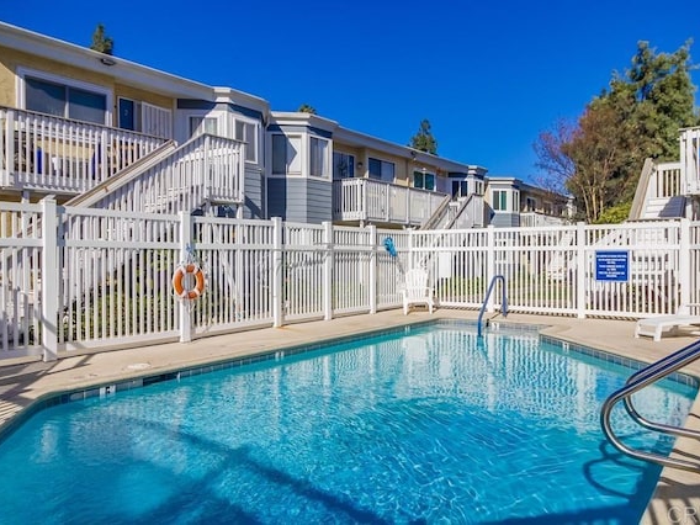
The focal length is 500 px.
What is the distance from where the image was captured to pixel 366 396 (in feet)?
19.9

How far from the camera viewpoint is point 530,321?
11.0 m

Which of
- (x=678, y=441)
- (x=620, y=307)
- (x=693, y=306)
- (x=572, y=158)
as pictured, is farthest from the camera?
(x=572, y=158)

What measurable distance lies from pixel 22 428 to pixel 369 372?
4221 millimetres

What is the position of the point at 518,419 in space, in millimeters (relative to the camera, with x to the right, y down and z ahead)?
(1729, 1615, 5180)

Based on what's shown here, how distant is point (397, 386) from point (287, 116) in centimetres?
1238

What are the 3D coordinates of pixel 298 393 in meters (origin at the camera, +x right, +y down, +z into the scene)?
(-0.63, 1.61, 6.20)

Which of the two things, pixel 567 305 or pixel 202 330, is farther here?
pixel 567 305

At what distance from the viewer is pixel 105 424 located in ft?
16.3

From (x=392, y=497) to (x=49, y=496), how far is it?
7.92 feet

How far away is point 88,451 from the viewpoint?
14.1 feet

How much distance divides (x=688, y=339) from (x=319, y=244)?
6977 millimetres

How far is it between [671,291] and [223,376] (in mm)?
8807

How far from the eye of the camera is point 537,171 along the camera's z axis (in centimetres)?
2586

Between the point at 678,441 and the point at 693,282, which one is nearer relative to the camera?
the point at 678,441

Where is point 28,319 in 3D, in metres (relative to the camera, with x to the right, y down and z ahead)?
(-4.29, 0.76, 6.73)

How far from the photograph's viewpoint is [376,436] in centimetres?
474

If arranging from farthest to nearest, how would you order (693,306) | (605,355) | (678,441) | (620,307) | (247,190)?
(247,190) → (620,307) → (693,306) → (605,355) → (678,441)

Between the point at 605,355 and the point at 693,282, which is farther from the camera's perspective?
the point at 693,282

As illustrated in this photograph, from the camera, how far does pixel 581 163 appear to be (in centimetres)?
2352

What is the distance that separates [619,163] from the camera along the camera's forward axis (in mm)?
23157

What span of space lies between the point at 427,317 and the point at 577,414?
649cm

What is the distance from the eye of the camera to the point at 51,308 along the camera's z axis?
6742 mm
